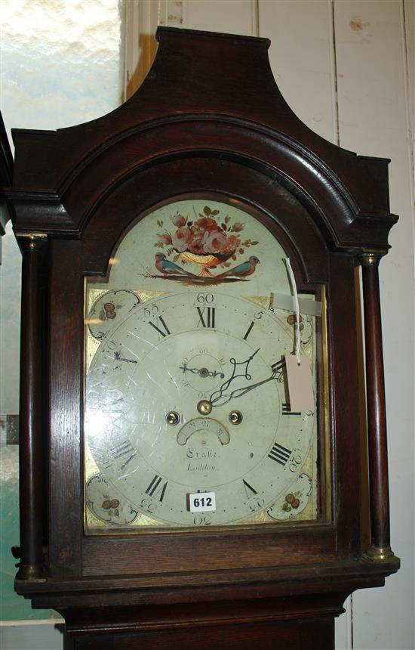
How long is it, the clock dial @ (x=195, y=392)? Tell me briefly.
close to 1.3 feet

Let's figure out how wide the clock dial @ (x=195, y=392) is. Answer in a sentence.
I'd put it at 1.0 feet.

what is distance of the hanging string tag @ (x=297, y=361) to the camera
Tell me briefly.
Depth: 4.4 feet.

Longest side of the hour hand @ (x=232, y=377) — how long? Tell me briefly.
About 0.3 feet, I think.

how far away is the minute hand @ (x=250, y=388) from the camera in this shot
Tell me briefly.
Around 4.4 feet.

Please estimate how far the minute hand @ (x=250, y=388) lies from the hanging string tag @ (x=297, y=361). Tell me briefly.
roughly 0.2 feet

